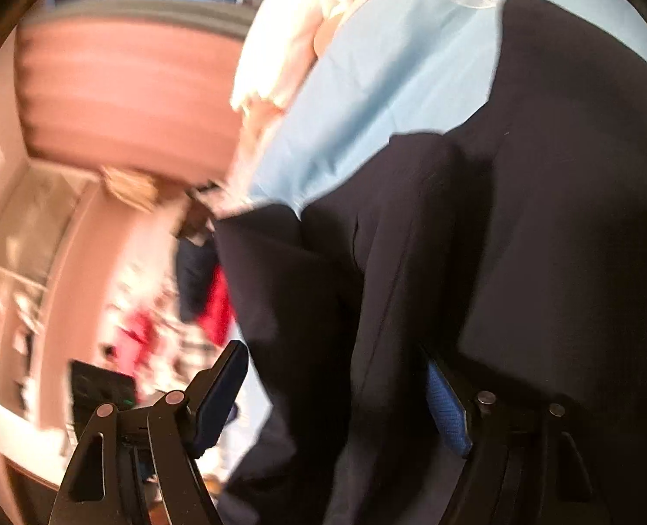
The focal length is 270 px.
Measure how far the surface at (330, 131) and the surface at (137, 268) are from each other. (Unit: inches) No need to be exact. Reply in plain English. Measured in 3D, the distance from the surface at (330, 131) to the surface at (137, 268) is 56 inches.
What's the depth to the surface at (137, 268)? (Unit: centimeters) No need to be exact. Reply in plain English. The surface at (137, 268) lies at roughly 124 centimeters from the camera.
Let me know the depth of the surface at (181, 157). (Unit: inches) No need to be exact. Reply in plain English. The camera is separated from the surface at (181, 157) by 50 inches.
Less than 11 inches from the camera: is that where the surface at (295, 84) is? Nope
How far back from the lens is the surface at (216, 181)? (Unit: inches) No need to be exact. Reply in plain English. Along the camera's viewing axis, the surface at (216, 181) is 56 inches out.
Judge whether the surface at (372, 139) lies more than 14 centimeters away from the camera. Yep
